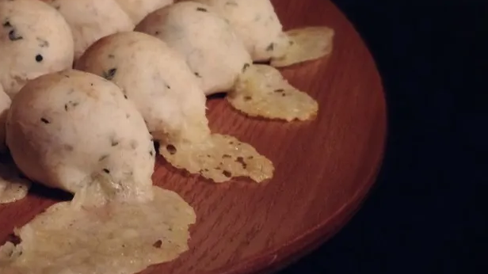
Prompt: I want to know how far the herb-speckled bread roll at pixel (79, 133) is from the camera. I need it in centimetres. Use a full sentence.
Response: Along the camera's viewing axis, the herb-speckled bread roll at pixel (79, 133) is 34.6 centimeters out.

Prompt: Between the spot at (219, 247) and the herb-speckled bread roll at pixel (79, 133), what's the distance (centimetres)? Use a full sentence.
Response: A string stretched from the spot at (219, 247) to the herb-speckled bread roll at pixel (79, 133) would measure 5.1 centimeters.

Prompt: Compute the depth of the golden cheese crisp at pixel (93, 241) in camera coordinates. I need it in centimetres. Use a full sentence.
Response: The distance between the lens and the golden cheese crisp at pixel (93, 241) is 33.4 centimeters.

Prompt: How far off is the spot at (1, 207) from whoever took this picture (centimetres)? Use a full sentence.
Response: By my estimate, the spot at (1, 207) is 35.1 centimeters from the camera.

